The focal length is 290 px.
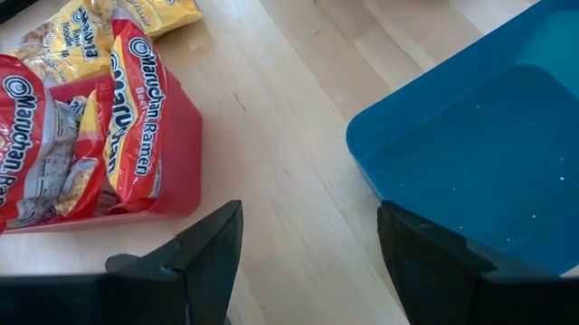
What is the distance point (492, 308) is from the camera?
5.6 centimetres

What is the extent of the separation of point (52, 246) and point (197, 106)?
201mm

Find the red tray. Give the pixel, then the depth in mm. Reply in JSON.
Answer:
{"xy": [176, 158], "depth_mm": 222}

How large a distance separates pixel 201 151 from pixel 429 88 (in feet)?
0.666

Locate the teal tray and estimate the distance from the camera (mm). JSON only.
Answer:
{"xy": [479, 162], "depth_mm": 223}

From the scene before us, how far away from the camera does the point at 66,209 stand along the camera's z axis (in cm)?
20.1

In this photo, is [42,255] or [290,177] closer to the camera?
[290,177]

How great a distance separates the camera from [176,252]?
0.066m

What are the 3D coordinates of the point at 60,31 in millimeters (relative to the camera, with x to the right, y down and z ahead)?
(-266, -154, 338)

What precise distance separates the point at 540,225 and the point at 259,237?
0.206 m

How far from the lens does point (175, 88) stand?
22.8cm

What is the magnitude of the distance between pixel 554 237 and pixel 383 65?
183 mm

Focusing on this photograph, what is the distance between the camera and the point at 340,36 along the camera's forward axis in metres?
0.289

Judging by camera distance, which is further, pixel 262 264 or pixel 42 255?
pixel 42 255

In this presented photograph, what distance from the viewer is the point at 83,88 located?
9.58 inches

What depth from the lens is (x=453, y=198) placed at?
0.724 feet

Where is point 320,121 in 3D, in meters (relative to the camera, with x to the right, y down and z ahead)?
(0.029, -0.038, 0.266)

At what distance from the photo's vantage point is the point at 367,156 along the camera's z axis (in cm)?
24.3

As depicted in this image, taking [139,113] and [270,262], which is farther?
[270,262]
